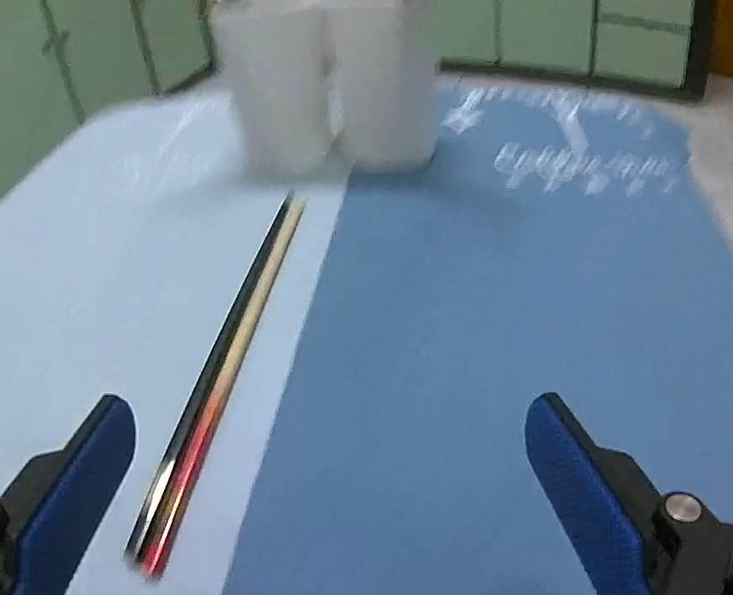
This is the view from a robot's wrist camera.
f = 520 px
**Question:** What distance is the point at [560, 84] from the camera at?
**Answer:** 1749 millimetres

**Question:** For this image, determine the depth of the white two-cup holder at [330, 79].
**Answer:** 321 millimetres

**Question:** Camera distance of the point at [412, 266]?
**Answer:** 272 millimetres

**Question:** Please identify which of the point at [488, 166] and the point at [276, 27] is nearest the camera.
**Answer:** the point at [276, 27]

